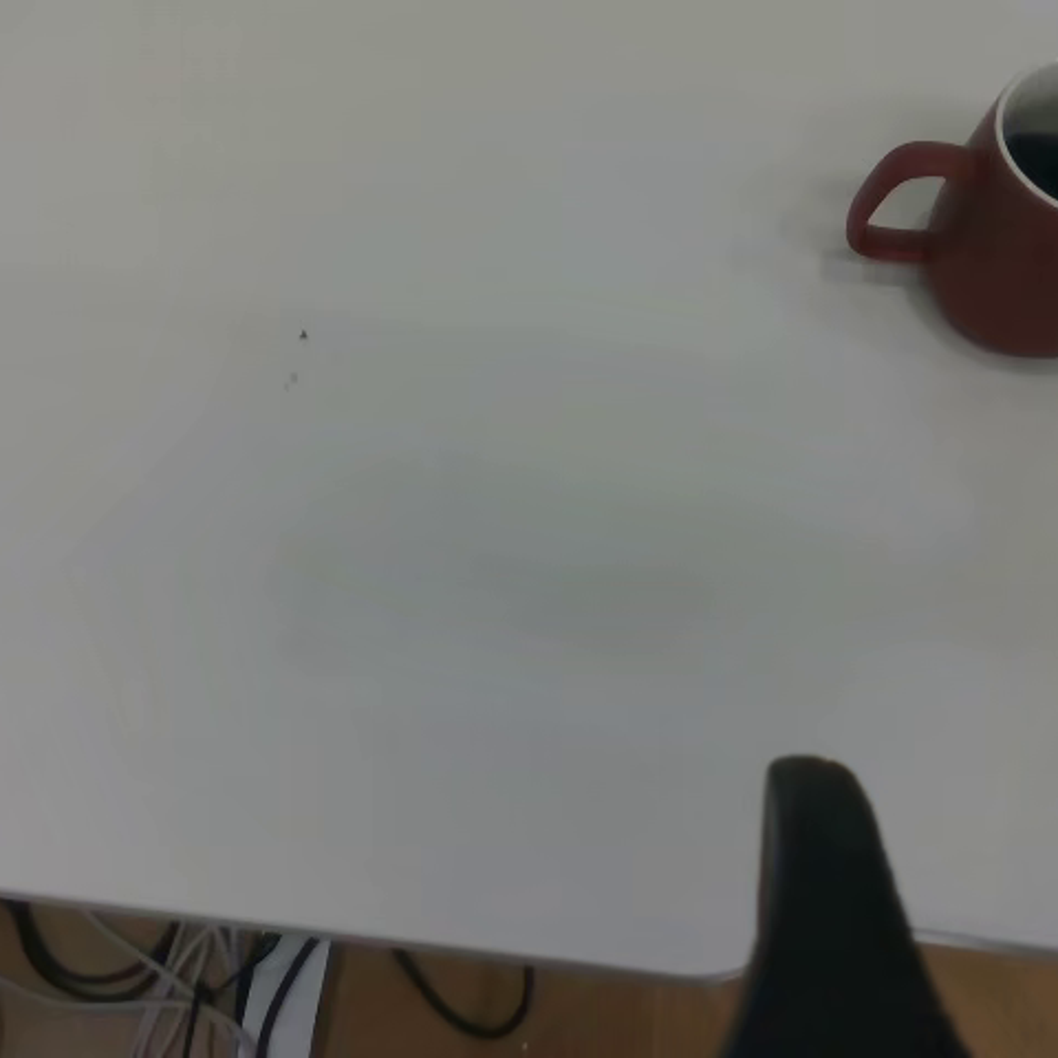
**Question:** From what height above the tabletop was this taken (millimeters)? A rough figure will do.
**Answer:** 466 millimeters

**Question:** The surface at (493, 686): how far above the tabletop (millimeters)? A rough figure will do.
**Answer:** 0 millimeters

